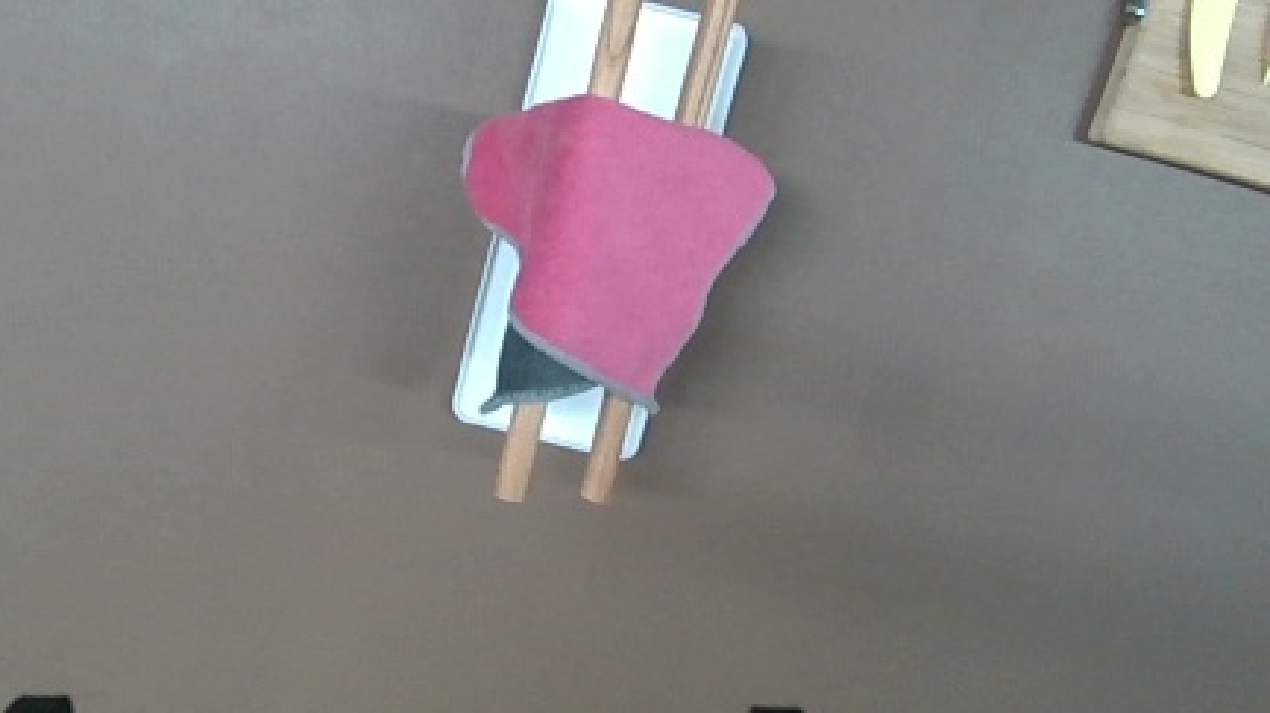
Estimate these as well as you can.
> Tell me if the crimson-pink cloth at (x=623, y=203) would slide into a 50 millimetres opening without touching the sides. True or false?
false
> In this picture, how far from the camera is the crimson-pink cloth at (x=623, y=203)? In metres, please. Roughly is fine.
The camera is 0.49 metres from the crimson-pink cloth at (x=623, y=203).
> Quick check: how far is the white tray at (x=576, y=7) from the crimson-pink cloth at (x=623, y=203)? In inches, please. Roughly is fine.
Around 6 inches, point to point.
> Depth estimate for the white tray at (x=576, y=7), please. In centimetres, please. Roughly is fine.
I'd say 59 centimetres.
